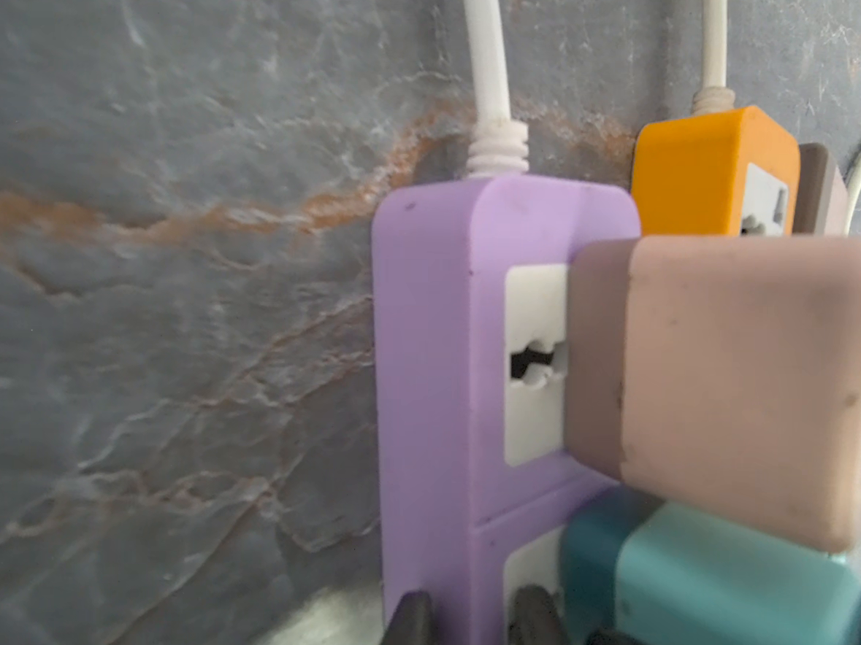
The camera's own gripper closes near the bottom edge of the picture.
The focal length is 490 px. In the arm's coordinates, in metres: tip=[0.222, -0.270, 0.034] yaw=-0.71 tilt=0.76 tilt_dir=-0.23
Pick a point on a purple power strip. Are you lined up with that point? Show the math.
Purple power strip: pixel (468, 508)
Going straight down, the gripper lands at: (456, 623)
Gap right in the picture ≈ -0.002 m
Gap up in the picture ≈ 0.026 m
Picture right, in the arm's axes = (cos(yaw), sin(yaw)) = (cos(-0.71), sin(-0.71)) = (0.758, -0.652)
Picture up, in the arm's axes = (-sin(yaw), cos(yaw)) = (0.652, 0.758)
Move = gap right × picture right + gap up × picture up = -0.002 × (0.758, -0.652) + 0.026 × (0.652, 0.758) = (0.015, 0.021) m
New position = tip + move = (0.222, -0.270) + (0.015, 0.021) = (0.237, -0.249) m
Length of the move = √(0.015² + 0.021²) = 0.026 m
Lined up (within 0.02 m)? 0.026 ≥ 0.02, so no
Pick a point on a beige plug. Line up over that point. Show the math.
Beige plug: pixel (740, 344)
Going straight down, the gripper lands at: (456, 623)
Gap right in the picture ≈ 0.019 m
Gap up in the picture ≈ 0.053 m
Picture right, in the arm's axes = (cos(yaw), sin(yaw)) = (cos(-0.71), sin(-0.71)) = (0.758, -0.652)
Picture up, in the arm's axes = (-sin(yaw), cos(yaw)) = (0.652, 0.758)
Move = gap right × picture right + gap up × picture up = 0.019 × (0.758, -0.652) + 0.053 × (0.652, 0.758) = (0.049, 0.028) m
New position = tip + move = (0.222, -0.270) + (0.049, 0.028) = (0.271, -0.242) m
Length of the move = √(0.049² + 0.028²) = 0.056 m
Lined up before the move (within 0.02 m)? 0.056 ≥ 0.02, so no
